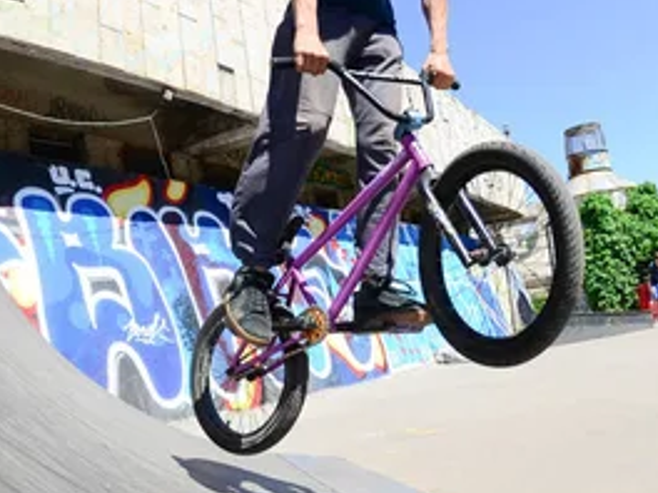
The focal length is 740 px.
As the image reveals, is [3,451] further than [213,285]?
No

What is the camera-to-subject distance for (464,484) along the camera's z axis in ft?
9.89

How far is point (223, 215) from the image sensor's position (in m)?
12.2

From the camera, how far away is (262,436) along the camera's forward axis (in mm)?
2875

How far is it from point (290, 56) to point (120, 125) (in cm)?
968

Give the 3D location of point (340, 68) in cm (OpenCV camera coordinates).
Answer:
(3, -64, 269)

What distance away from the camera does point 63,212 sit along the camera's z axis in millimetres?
9638

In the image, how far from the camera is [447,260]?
2.78 meters

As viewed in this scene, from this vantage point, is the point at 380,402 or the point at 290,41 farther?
the point at 380,402

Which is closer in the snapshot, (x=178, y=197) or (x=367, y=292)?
(x=367, y=292)

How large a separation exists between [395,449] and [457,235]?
64.0 inches

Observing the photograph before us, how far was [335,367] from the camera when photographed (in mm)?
11736

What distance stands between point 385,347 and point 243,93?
4983mm

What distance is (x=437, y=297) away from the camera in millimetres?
2651

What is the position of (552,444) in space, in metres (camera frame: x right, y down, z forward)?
(0.87, 0.79, 3.24)

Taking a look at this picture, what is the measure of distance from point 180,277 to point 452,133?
10794mm

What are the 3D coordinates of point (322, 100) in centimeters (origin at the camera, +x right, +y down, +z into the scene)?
(-3, -53, 272)

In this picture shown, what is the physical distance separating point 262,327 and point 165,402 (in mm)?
6666

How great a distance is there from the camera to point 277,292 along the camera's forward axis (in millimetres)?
2890

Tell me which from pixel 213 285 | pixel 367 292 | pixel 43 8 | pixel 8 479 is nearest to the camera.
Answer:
pixel 8 479

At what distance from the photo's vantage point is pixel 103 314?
901 centimetres

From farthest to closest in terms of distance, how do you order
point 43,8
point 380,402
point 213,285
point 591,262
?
point 591,262, point 213,285, point 43,8, point 380,402

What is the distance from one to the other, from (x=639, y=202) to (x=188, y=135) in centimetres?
3374
